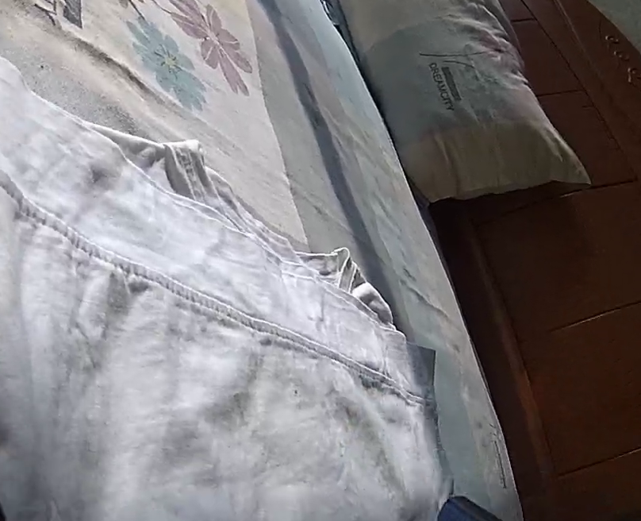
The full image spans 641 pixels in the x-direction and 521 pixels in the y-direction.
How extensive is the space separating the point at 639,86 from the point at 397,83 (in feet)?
2.150

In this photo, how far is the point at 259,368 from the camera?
0.834ft

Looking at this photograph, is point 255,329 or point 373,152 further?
point 373,152

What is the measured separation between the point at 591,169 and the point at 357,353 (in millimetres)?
1004

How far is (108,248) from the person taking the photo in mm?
192

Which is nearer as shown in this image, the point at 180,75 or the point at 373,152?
the point at 180,75

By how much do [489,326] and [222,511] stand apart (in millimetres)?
963

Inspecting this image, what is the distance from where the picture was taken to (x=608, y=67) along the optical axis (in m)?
1.282

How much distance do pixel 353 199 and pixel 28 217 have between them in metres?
0.479

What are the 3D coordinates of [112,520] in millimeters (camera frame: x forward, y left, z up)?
(140, 55, -69)

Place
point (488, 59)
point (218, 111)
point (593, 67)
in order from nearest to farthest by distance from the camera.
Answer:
point (218, 111), point (488, 59), point (593, 67)

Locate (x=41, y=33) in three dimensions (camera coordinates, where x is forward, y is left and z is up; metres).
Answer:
(0.214, 0.111, 0.099)

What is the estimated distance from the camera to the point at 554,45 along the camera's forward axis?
1.325m

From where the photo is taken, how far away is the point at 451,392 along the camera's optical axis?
687 millimetres

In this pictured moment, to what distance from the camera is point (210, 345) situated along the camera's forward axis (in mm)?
223

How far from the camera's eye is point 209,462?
0.191m

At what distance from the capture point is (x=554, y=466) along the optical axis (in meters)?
0.954

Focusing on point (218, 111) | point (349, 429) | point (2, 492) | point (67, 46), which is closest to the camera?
point (2, 492)

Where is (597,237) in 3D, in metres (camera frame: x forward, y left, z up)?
(1.103, -0.559, 0.065)

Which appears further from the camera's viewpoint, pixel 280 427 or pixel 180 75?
pixel 180 75

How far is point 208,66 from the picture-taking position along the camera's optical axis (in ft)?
1.262

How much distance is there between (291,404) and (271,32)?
0.452m

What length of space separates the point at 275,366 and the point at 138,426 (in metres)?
0.107
